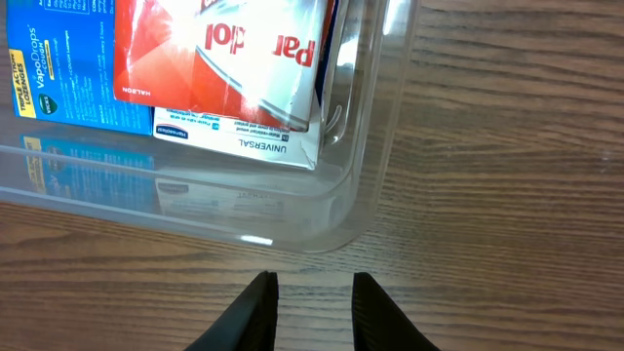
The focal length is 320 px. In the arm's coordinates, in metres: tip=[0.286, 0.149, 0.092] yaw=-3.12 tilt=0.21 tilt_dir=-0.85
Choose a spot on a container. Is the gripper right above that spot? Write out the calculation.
Container: pixel (375, 185)
Where the gripper would land: (332, 186)
Offset right in the image ≈ 0.026 m
Offset up in the image ≈ 0.001 m
Image right, in the arm's axes = (cos(yaw), sin(yaw)) = (cos(-3.12), sin(-3.12)) = (-1.000, -0.022)
Image up, in the arm's axes = (-sin(yaw), cos(yaw)) = (0.022, -1.000)
Move = offset right × image right + offset up × image up = 0.026 × (-1.000, -0.022) + 0.001 × (0.022, -1.000) = (-0.026, -0.002) m
Goal = tip + move = (0.286, 0.149) + (-0.026, -0.002) = (0.260, 0.147) m
Distance to move = √((-0.026)² + (-0.002)²) = 0.026 m
Lined up (within 0.02 m)? 0.026 ≥ 0.02, so no
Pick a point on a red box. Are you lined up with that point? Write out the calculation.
Red box: pixel (219, 58)
Where the gripper would land: (332, 186)
Offset right in the image ≈ -0.048 m
Offset up in the image ≈ 0.070 m
Image right, in the arm's axes = (cos(yaw), sin(yaw)) = (cos(-3.12), sin(-3.12)) = (-1.000, -0.022)
Image up, in the arm's axes = (-sin(yaw), cos(yaw)) = (0.022, -1.000)
Move = offset right × image right + offset up × image up = -0.048 × (-1.000, -0.022) + 0.070 × (0.022, -1.000) = (0.050, -0.069) m
Goal = tip + move = (0.286, 0.149) + (0.050, -0.069) = (0.336, 0.080) m
Distance to move = √(0.050² + (-0.069)²) = 0.085 m
Lined up (within 0.02 m)? 0.085 ≥ 0.02, so no
